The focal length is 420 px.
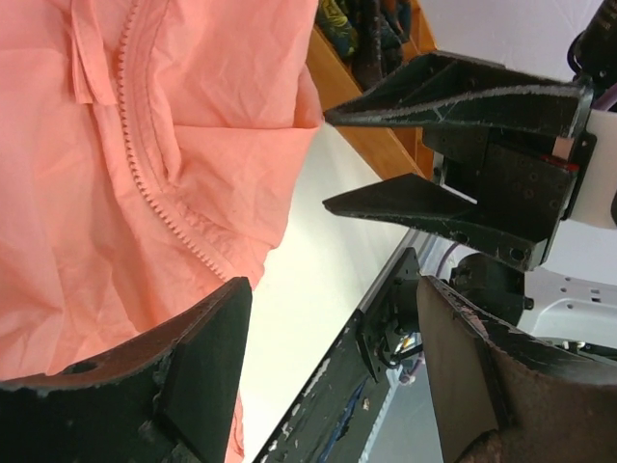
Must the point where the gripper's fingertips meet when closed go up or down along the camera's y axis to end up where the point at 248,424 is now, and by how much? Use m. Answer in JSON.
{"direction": "down", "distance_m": 0.111}

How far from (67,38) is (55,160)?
2.01 inches

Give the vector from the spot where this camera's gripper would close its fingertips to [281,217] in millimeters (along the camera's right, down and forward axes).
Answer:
(-23, -27, 83)

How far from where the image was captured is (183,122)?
204mm

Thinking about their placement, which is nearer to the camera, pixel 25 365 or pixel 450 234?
pixel 25 365

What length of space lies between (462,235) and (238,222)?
0.413 ft

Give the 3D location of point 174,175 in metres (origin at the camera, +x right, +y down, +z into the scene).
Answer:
(-0.065, -0.028, 0.208)

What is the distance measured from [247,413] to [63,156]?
196 millimetres

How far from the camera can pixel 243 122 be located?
20.3 centimetres

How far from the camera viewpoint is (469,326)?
0.307 ft

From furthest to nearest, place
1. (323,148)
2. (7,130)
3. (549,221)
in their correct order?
(323,148), (549,221), (7,130)

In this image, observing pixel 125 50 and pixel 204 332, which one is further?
pixel 125 50

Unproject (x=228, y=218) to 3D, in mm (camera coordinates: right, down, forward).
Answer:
(-41, -7, 221)

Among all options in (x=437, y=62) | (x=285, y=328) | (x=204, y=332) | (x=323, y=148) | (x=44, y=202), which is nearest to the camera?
(x=204, y=332)

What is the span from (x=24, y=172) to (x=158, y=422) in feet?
0.41

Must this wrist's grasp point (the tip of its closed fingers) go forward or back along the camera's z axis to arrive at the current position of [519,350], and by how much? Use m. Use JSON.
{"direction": "back", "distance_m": 0.071}

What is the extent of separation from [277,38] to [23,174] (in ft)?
0.38

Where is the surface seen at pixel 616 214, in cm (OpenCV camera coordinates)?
(15.1, -0.8, 19.2)

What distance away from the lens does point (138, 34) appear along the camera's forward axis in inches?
7.13

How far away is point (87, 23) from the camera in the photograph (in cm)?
17.7

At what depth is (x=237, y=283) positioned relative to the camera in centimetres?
13.8

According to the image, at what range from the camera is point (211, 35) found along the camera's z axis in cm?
19.4

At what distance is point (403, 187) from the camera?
0.850 feet

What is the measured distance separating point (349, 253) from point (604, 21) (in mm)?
279

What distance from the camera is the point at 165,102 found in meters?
0.19

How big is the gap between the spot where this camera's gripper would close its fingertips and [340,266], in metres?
0.26

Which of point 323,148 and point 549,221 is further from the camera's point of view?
point 323,148
